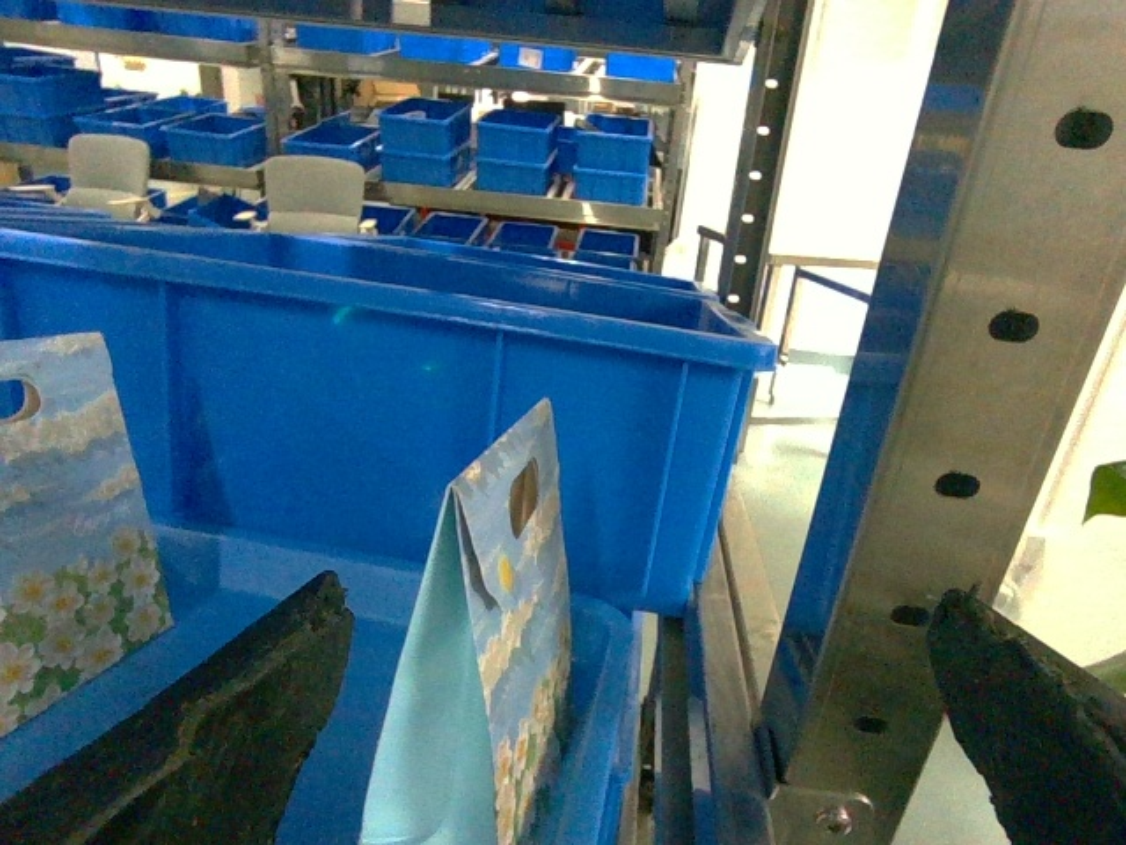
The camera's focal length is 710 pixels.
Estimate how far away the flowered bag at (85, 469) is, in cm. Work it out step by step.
True span ≈ 15.5 cm
Endpoints: (85, 335), (85, 680)
Span in the image = 680 - 335 = 345 px
Depth = focal length · true span / span in the image = 710 · 15.5 / 345 = 31.9 cm
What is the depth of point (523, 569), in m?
0.233
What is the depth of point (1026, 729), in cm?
8.1
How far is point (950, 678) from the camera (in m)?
0.097
